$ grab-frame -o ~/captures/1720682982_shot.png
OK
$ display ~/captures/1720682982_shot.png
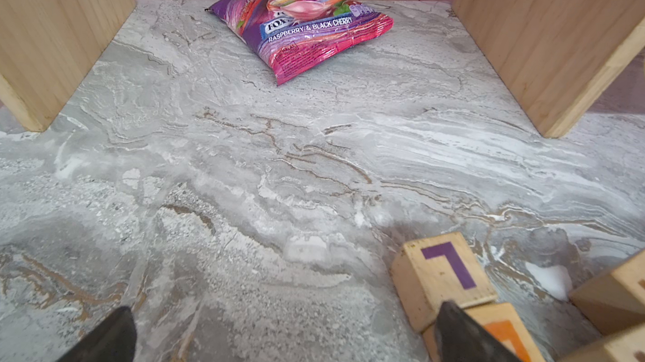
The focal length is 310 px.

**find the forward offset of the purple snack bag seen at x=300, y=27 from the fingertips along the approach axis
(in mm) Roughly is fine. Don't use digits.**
two hundred nine millimetres

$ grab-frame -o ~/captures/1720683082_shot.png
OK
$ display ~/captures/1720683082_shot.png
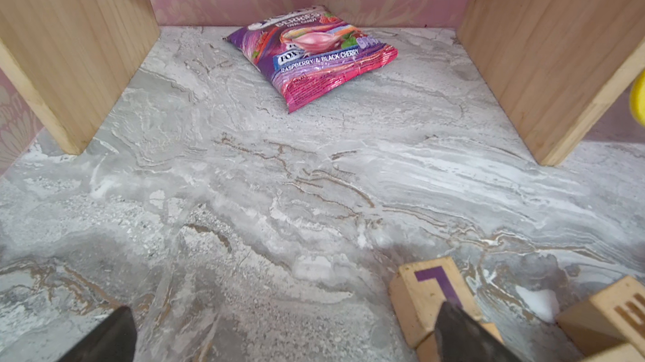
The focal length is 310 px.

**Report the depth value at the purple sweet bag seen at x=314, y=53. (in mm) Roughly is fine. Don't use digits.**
two hundred eighty-seven millimetres

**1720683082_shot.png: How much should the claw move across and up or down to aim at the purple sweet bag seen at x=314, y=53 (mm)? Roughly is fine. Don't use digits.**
right: twenty-six millimetres, then up: thirty millimetres

